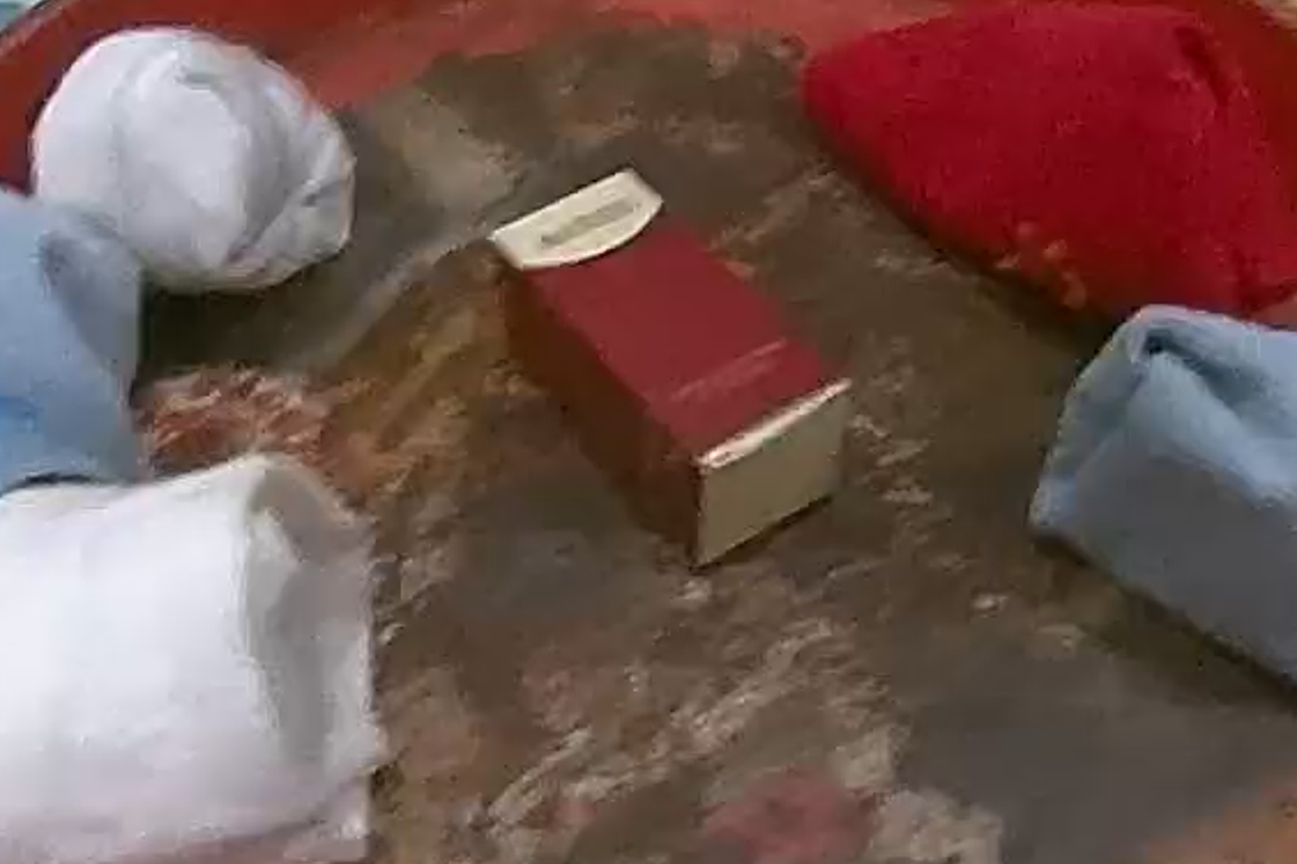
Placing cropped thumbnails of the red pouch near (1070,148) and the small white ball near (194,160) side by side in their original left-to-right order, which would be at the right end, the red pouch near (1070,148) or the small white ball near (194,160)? the red pouch
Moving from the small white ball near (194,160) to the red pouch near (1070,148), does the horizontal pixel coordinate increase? yes
